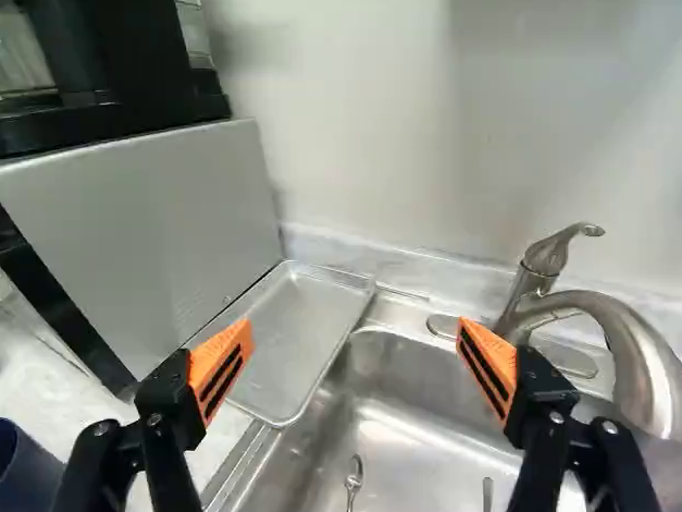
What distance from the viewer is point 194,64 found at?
389 millimetres

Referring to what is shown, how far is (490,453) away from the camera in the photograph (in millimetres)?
448

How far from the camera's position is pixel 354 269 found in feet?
1.93

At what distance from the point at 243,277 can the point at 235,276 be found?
0.02m

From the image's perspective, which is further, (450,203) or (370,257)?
(370,257)

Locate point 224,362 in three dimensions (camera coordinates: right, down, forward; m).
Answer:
(-0.064, 0.059, 0.144)

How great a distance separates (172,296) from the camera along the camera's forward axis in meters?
0.39

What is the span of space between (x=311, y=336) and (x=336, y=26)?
1.633ft

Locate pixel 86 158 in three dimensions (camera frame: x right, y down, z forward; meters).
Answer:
(-0.258, -0.098, 0.272)

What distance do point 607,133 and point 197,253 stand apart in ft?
2.00

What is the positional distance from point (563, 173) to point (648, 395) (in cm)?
32.1

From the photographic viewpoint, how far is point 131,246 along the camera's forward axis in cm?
32.6

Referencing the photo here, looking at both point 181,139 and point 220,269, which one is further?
point 220,269

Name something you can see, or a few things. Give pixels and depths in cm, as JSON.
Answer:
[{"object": "shallow metal tray", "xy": [300, 338], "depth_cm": 45.7}]

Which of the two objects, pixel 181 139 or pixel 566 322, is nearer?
pixel 181 139

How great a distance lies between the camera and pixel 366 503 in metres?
0.42

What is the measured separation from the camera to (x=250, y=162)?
476 millimetres

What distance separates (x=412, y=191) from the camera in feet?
1.57
